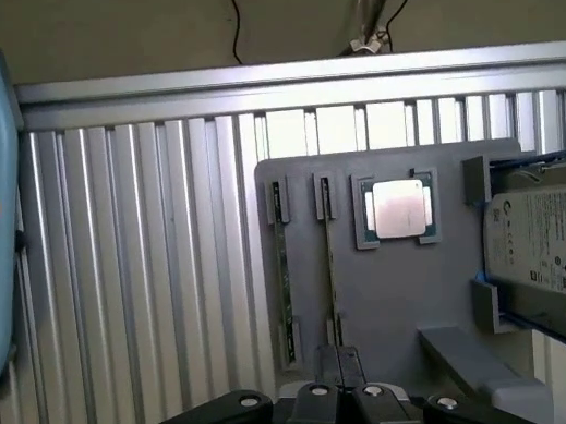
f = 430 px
Query: How far is the gray holder at (410, 295) from me, looking through this camera (metres)?
Result: The depth is 0.331 metres.
Query: How far is the spot at pixel (400, 100) from me, looking through this camera (metres)?
Result: The depth is 0.341 metres.
Query: How far is the spot at pixel (45, 172) from me, looking through this camera (metres)?
Result: The depth is 0.354 metres.
Query: How far is the spot at pixel (92, 288) from me, looking through this camera (metres)?
Result: The depth is 0.351 metres.
Query: How far is the spot at pixel (144, 14) from me, looking through this camera (metres)?
Result: The depth is 1.213 metres.
Query: How far is the spot at pixel (256, 45) from me, looking through this camera (metres)?
Result: The depth is 1.196 metres.
Query: What's the depth to the spot at pixel (81, 210) (metres)?
Result: I'd say 0.353 metres.
Query: What's the camera's distance to the spot at pixel (81, 390) (metres)?
Result: It's about 0.349 metres away.
